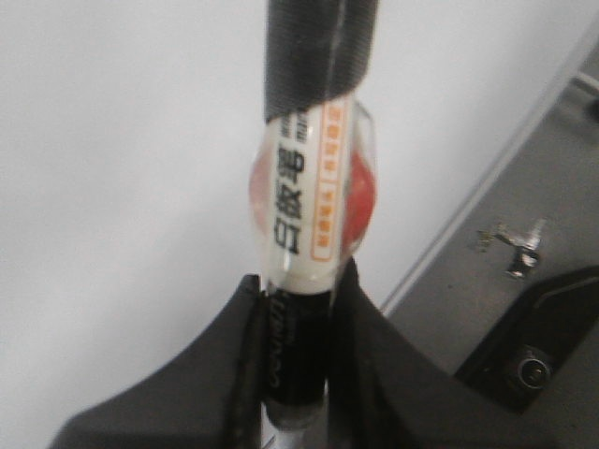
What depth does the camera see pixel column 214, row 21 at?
23.0 cm.
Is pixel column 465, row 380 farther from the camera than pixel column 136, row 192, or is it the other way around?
Pixel column 465, row 380.
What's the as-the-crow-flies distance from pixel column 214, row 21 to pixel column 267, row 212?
16.7 cm.
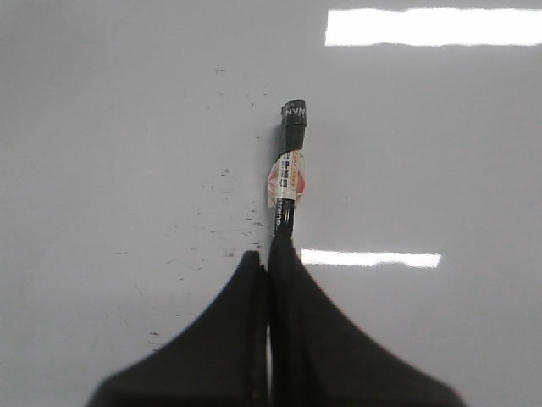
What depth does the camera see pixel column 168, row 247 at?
33.1 cm.
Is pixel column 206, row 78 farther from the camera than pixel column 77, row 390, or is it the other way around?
Pixel column 206, row 78.
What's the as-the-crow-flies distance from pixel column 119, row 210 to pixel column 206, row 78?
13.3 cm.
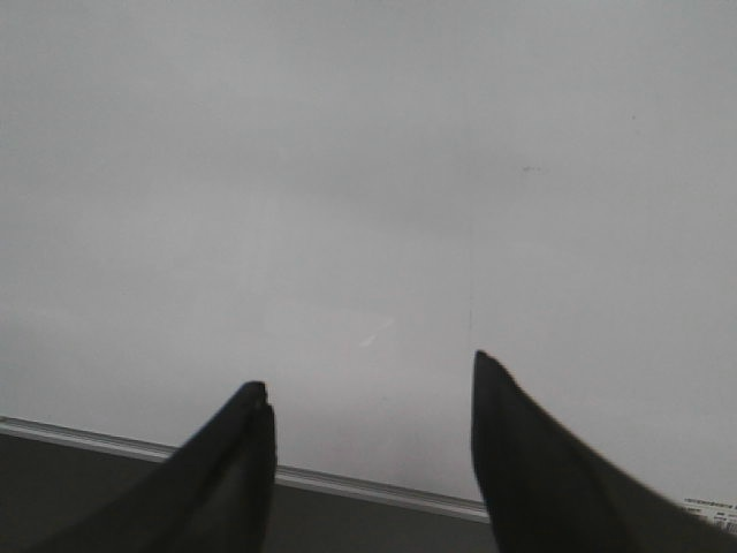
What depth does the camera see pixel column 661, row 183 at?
29.2 cm.
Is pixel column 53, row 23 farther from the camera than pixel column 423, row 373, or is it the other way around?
Pixel column 423, row 373.
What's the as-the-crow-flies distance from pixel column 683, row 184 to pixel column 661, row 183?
1.0 cm.
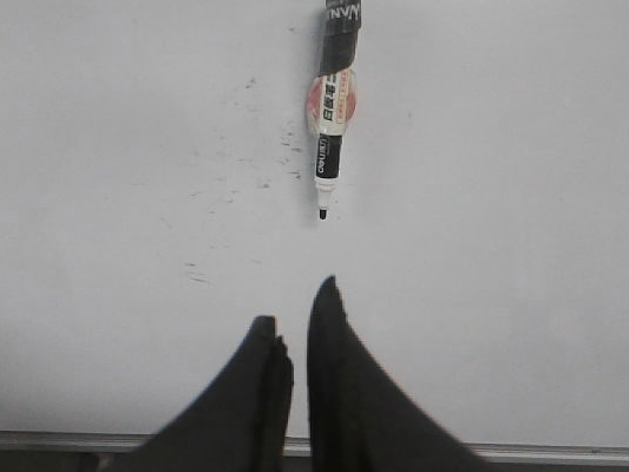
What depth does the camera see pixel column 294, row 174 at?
38.1 cm.
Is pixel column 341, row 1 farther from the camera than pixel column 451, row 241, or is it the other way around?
Pixel column 451, row 241.
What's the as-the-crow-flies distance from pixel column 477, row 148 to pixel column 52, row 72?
27.0 cm.
